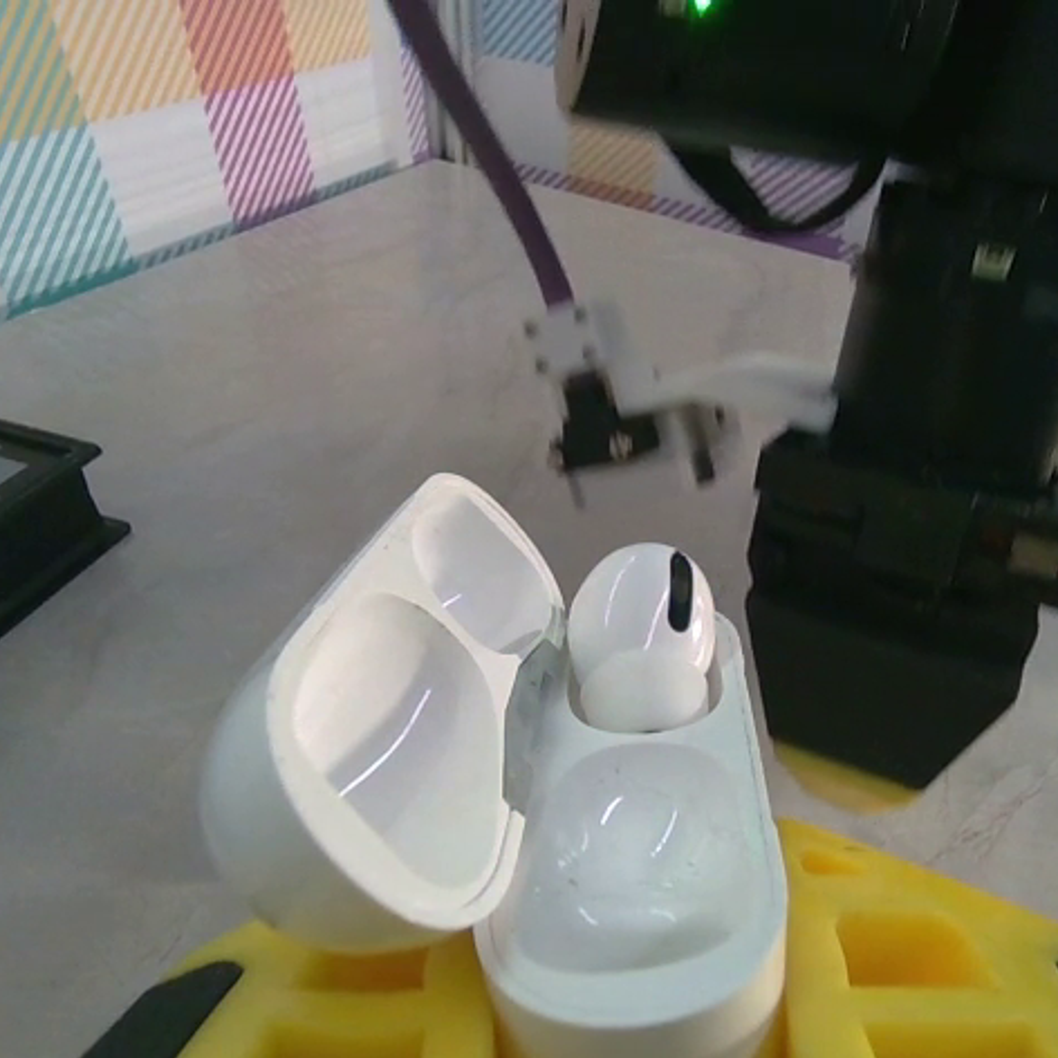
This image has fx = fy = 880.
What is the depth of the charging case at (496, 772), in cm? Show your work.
Actual span ~ 3.8 cm
Edge pixels: (269, 650), (784, 927)
Span in the image = sqrt((784 - 269)**2 + (927 - 650)**2) = 585 px
Depth = focal length * actual span / span in the image = 880 * 3.8 / 585 = 5.7 cm
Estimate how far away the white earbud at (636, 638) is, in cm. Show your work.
Actual span ~ 1.4 cm
Edge pixels: (570, 638), (713, 638)
Span in the image = 713 - 570 = 143 px
Depth = focal length * actual span / span in the image = 880 * 1.4 / 143 = 8.6 cm
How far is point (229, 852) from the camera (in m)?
0.051
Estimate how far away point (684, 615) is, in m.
0.085
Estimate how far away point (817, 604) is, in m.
0.193
